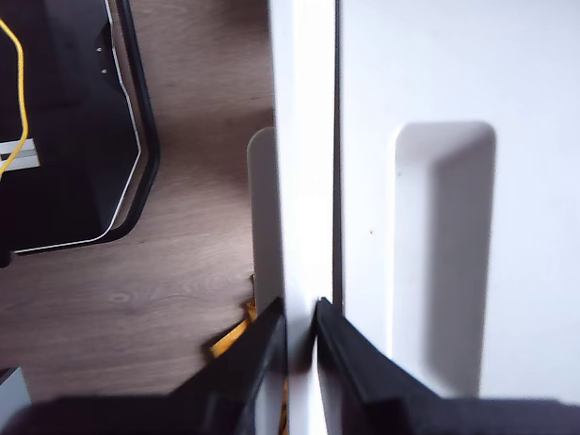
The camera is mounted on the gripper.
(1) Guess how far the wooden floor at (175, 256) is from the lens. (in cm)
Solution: 82.6 cm
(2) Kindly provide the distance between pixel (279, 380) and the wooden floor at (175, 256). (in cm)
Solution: 75.1 cm
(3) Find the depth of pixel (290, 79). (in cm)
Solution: 10.8 cm
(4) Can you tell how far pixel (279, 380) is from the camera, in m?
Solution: 0.108 m
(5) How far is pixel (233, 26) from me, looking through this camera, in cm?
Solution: 74.1 cm
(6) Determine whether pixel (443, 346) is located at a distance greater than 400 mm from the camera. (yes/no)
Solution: no
